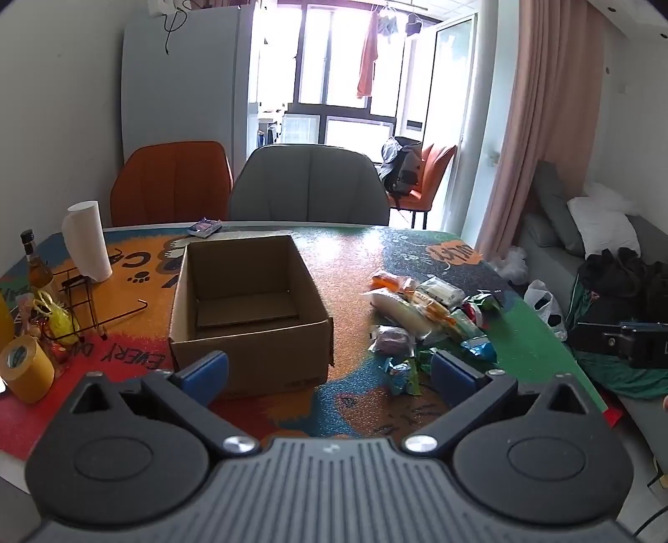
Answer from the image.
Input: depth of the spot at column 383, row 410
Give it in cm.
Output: 33.0 centimeters
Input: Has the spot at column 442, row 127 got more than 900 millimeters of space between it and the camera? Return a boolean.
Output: True
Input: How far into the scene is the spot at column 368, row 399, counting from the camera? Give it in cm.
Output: 34.2 centimeters
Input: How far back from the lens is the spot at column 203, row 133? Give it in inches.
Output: 39.5 inches
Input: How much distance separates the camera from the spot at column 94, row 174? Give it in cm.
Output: 84.8 centimeters
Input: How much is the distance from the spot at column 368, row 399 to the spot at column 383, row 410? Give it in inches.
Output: 0.9 inches
